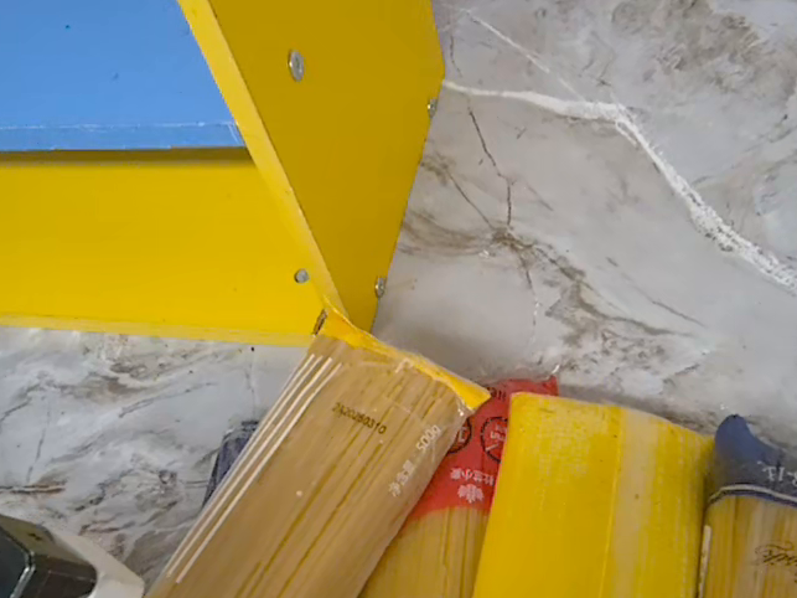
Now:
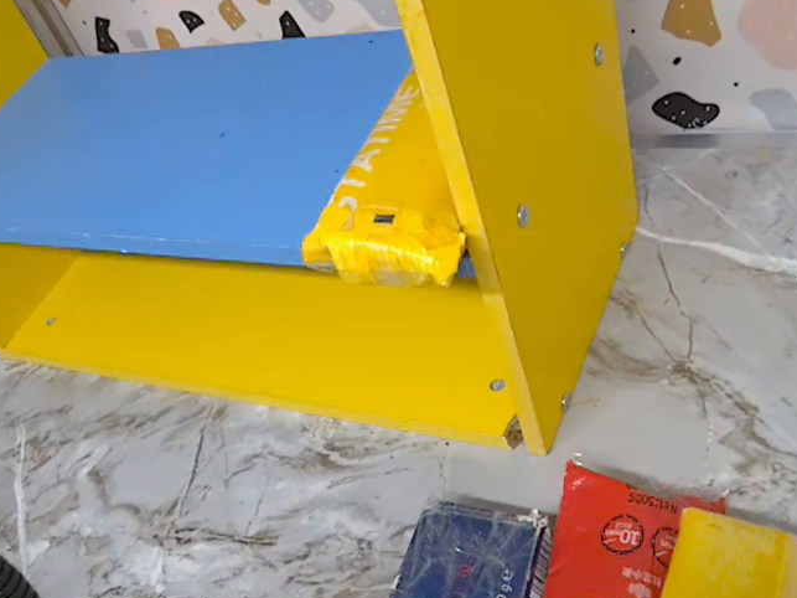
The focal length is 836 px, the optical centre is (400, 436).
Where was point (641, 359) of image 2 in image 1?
[458, 230]
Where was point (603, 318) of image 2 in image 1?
[413, 187]
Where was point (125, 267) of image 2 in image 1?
out of view
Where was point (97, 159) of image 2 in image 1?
out of view
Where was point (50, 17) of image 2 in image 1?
out of view
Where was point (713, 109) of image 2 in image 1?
out of view
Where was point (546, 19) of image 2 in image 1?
out of view
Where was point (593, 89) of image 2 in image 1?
out of view
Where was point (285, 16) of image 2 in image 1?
out of view
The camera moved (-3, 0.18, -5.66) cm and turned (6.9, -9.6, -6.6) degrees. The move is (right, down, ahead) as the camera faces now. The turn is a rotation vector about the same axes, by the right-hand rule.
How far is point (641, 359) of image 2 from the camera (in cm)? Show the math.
Same point in image 1: (458, 230)
Lens distortion: small, but non-square pixels can throw off triangulation
Depth ≈ 51.2 cm
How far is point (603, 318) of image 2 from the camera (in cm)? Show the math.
Same point in image 1: (413, 187)
Lens distortion: small, but non-square pixels can throw off triangulation
Depth ≈ 54.1 cm
